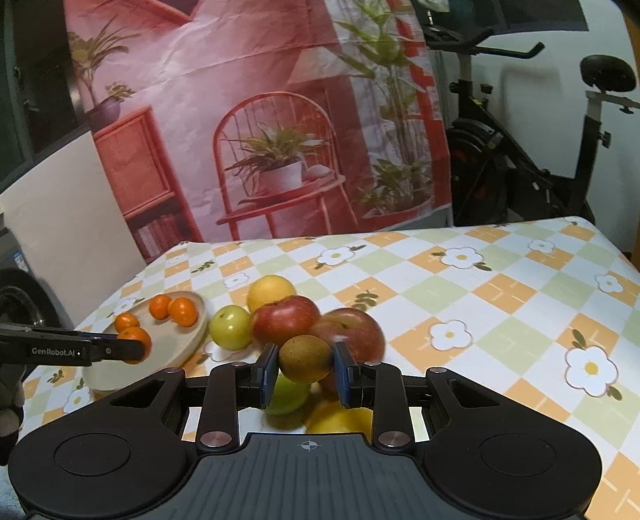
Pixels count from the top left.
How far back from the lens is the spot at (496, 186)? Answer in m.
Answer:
1.071
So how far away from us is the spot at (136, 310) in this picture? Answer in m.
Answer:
0.394
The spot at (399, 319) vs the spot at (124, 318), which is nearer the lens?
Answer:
spot at (399, 319)
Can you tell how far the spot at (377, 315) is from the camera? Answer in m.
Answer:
0.302
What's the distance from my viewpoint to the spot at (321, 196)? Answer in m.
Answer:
1.031
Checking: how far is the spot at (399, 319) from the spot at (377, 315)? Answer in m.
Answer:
0.024
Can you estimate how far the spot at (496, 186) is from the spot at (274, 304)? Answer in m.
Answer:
1.173
